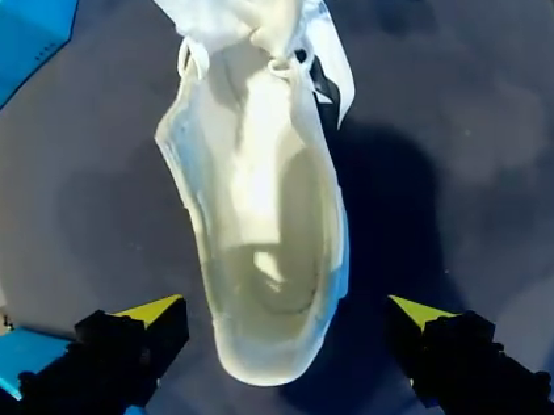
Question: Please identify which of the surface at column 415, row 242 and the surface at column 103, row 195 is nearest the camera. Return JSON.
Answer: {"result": "surface at column 415, row 242"}

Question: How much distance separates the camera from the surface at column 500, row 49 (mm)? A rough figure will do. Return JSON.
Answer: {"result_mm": 169}

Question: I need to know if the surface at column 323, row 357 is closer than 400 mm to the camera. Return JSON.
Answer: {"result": true}

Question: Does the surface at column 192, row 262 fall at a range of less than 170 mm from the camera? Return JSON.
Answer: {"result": false}

